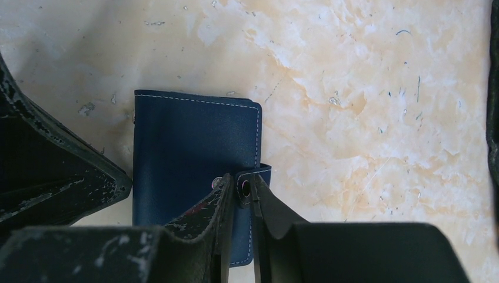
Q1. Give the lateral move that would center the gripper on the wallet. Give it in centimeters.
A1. The TCP must translate sideways to align with the wallet, by 2.6 cm to the left.

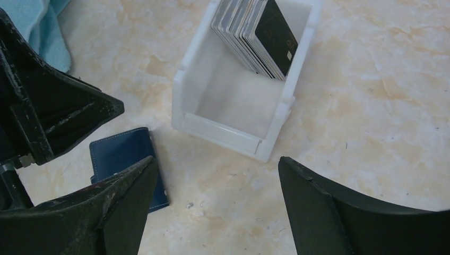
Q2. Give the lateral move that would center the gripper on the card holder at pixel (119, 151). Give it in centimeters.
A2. The TCP must translate sideways to align with the card holder, by 12.7 cm to the left.

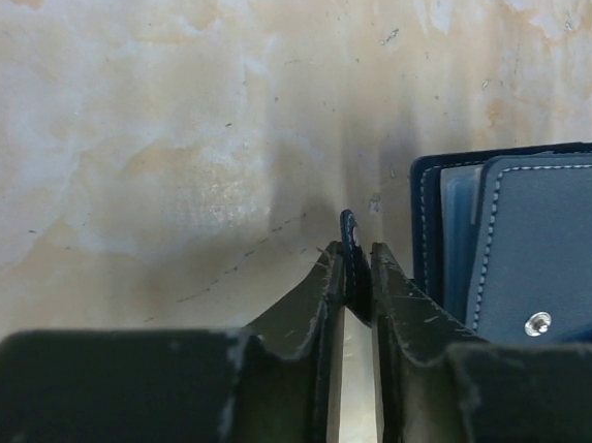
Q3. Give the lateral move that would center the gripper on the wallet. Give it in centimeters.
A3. The TCP must translate sideways to align with the wallet, by 4.9 cm to the right.

